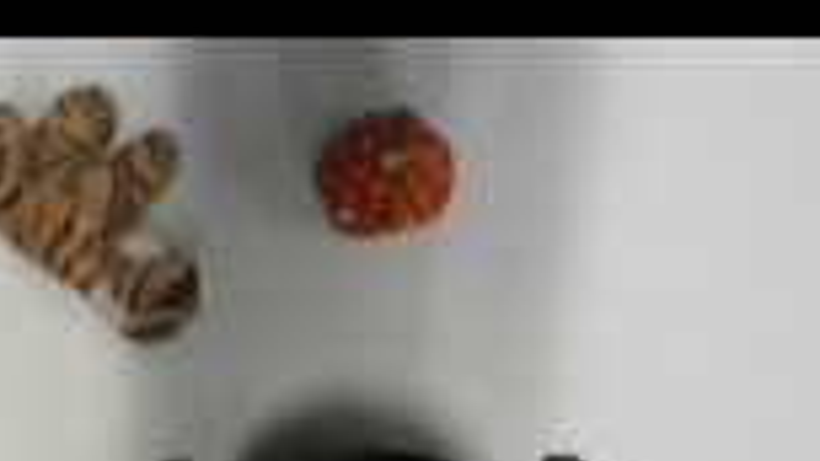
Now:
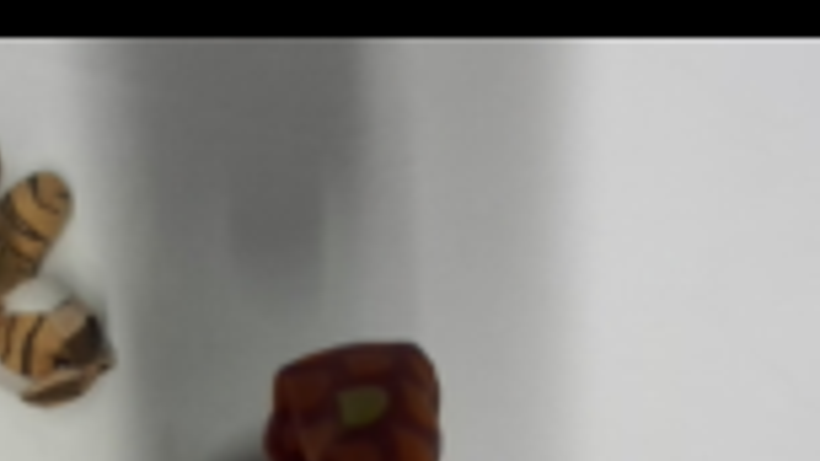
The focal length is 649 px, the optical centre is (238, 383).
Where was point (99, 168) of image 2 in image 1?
[206, 132]
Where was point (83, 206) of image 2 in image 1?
[185, 165]
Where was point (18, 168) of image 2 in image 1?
[134, 125]
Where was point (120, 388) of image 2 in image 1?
[202, 334]
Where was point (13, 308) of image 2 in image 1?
[127, 251]
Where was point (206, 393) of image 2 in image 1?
[278, 347]
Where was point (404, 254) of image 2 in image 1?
[472, 239]
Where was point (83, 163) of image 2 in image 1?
[192, 126]
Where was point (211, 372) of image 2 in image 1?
[285, 328]
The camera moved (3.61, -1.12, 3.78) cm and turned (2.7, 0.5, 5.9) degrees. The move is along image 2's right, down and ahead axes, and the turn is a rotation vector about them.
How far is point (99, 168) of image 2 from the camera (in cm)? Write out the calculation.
Same point in image 1: (206, 132)
Lens distortion: small
With the camera's turn undone = (206, 132) rotated by (-2.7, -0.5, -5.9) degrees = (177, 171)
Disparity in x = 177 - 99 = 78 px
Pixels from centre = 177 - 238 = -61 px
Depth = (focal length × move right - pixels from centre × move ahead) / disparity = (649 × 3.61 - (-61) × 3.78) / 78 = (2342.89 - (-230.58)) / 78 = 2573.47 / 78 = 33.0 cm
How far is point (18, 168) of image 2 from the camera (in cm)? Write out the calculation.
Same point in image 1: (134, 125)
Lens distortion: small
With the camera's turn undone = (134, 125) rotated by (-2.7, -0.5, -5.9) degrees = (106, 171)
Disparity in x = 106 - 18 = 88 px
Pixels from centre = 106 - 238 = -132 px
Depth = (focal length × move right - pixels from centre × move ahead) / disparity = (649 × 3.61 - (-132) × 3.78) / 88 = (2342.89 - (-498.96)) / 88 = 2841.85 / 88 = 32.3 cm
